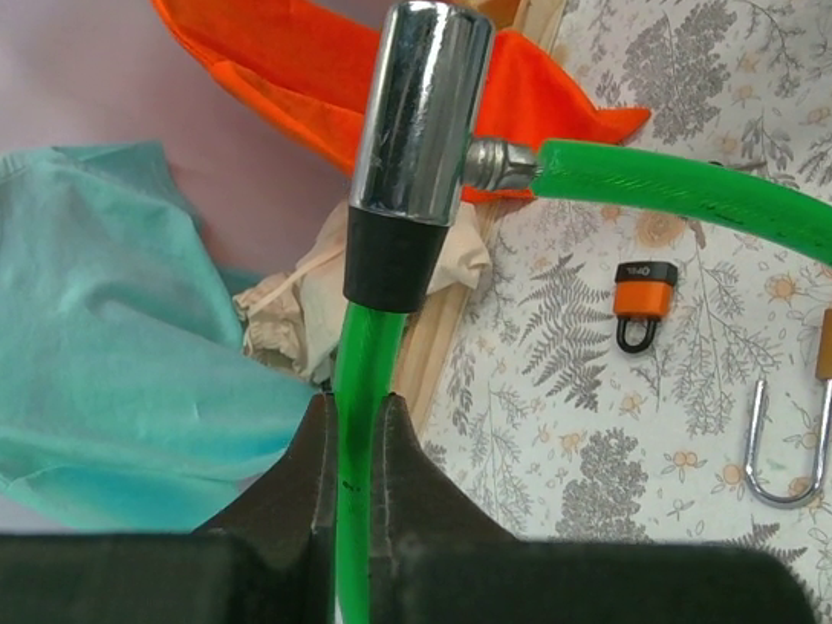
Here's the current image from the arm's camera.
Accounting for perspective, the smaller of the orange padlock located at (644, 279) and the cylinder located at (436, 35) is the cylinder.
toward the cylinder located at (436, 35), the camera-relative depth direction for the orange padlock located at (644, 279): closer
Toward the cylinder located at (436, 35), the orange padlock located at (644, 279) must move in the image in this vertical direction: up.
